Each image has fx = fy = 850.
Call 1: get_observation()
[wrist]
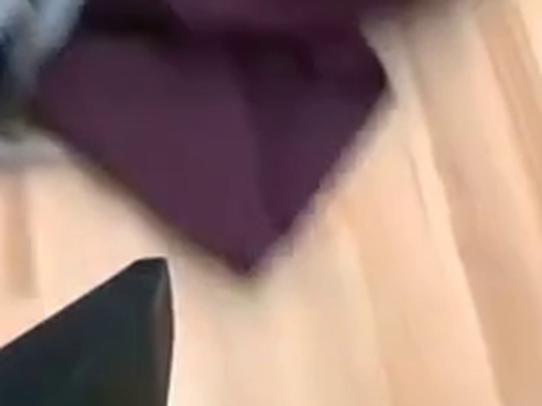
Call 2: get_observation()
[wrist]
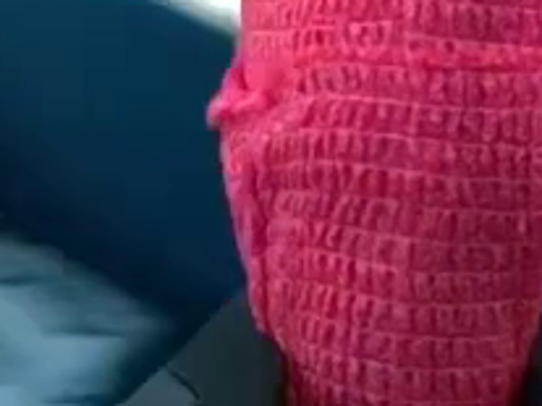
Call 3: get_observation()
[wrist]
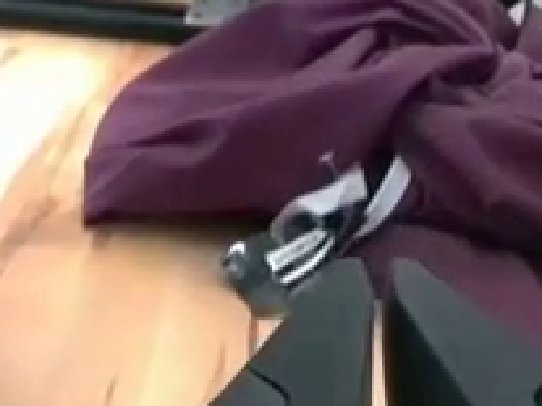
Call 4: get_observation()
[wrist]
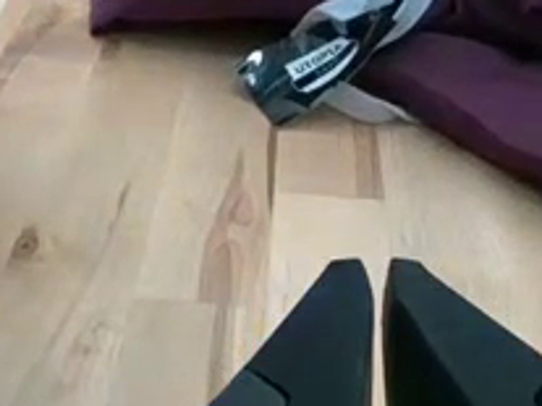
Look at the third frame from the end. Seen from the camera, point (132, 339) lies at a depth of 398 mm.
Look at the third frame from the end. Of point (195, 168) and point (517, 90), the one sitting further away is point (195, 168).
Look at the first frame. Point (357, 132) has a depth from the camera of 444 mm.
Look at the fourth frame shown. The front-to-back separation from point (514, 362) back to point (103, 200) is 254 mm.
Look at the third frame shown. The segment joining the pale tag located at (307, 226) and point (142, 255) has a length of 88 mm.
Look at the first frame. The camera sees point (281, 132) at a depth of 418 mm.
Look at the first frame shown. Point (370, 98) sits 444 mm from the camera.
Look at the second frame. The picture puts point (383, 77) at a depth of 74 mm.
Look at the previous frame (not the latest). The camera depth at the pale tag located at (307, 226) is 442 mm.
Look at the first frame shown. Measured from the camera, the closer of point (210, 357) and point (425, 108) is point (210, 357).
